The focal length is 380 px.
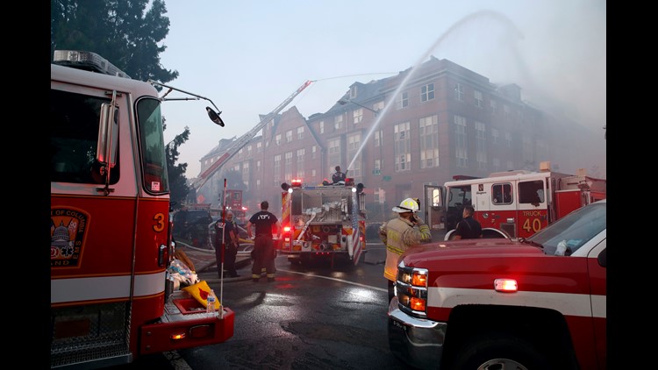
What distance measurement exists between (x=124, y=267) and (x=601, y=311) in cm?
346

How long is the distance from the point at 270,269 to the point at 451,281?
6.87 meters

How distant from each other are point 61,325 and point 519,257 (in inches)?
134

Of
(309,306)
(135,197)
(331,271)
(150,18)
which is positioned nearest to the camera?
(135,197)

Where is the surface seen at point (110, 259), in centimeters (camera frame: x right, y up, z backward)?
(-175, -59, -306)

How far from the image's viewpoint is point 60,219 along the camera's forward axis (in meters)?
2.91

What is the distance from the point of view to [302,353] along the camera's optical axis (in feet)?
13.9

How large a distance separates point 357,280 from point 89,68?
7058 millimetres

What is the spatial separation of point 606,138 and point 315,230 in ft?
33.2

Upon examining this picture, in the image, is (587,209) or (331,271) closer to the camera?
(587,209)

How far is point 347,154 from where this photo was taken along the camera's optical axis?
43.8 meters

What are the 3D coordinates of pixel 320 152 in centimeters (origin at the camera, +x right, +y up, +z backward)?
(-102, 401, -4672)

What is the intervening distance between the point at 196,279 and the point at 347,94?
145 ft

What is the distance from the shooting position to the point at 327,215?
1156 cm

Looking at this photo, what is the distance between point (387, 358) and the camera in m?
4.14

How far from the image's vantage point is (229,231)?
9.77 metres

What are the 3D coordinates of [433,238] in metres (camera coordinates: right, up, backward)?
(3.34, -1.72, -12.20)

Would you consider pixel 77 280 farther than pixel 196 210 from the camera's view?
No

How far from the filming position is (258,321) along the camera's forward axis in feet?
18.1

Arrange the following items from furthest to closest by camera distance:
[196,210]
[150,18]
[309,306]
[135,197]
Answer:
1. [196,210]
2. [150,18]
3. [309,306]
4. [135,197]

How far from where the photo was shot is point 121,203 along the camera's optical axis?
3104 millimetres

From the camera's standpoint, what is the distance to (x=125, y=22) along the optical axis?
53.6ft
